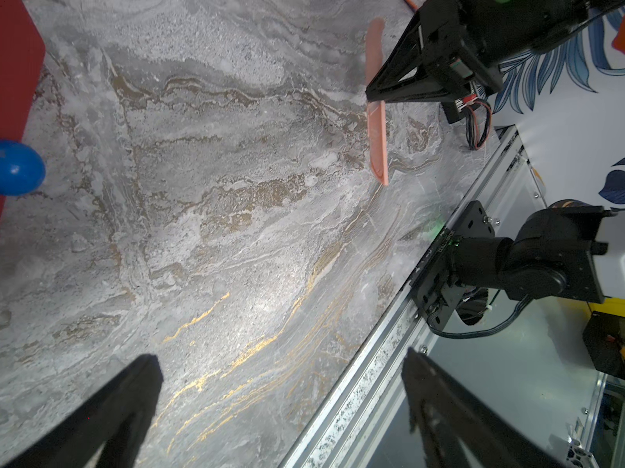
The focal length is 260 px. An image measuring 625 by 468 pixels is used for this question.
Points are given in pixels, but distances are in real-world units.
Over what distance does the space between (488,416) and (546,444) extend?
65.3 cm

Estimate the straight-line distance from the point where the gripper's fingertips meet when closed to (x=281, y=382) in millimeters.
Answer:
188

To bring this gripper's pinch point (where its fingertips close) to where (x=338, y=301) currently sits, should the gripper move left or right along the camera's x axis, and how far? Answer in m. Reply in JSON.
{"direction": "right", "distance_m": 0.038}

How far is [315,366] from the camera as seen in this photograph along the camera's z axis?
0.282 meters

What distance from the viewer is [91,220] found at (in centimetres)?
17.9

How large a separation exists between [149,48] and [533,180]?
0.677 m

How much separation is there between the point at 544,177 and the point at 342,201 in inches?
19.86

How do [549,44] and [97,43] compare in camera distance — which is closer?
[97,43]

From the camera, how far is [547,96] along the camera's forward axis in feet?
1.606

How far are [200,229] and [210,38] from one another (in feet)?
0.549

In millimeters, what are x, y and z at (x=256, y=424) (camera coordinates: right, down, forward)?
(-54, 165, 246)

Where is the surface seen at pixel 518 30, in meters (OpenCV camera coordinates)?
(0.151, -0.141, 0.206)

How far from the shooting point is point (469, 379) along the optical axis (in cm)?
41.5

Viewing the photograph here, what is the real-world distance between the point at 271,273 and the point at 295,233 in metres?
0.046

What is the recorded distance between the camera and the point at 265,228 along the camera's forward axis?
0.254 meters

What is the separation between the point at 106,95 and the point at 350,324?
0.308 m

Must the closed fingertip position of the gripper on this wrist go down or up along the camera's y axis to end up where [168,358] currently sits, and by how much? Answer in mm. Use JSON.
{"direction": "down", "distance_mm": 50}

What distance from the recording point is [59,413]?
169 millimetres

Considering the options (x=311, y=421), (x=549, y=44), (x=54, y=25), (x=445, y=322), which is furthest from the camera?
(x=445, y=322)

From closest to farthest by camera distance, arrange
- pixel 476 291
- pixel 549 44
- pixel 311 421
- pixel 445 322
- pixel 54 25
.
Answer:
pixel 54 25, pixel 549 44, pixel 311 421, pixel 445 322, pixel 476 291

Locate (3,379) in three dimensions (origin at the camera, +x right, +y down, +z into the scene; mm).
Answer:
(-202, 90, 153)

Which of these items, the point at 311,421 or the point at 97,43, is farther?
the point at 311,421

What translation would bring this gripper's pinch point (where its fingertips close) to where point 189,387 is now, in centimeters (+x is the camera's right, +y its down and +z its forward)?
(-9.3, 7.5, 11.8)

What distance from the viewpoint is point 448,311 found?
1.255 feet

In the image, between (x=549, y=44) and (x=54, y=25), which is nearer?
(x=54, y=25)

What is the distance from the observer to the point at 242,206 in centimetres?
24.2

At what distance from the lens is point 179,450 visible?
21.1cm
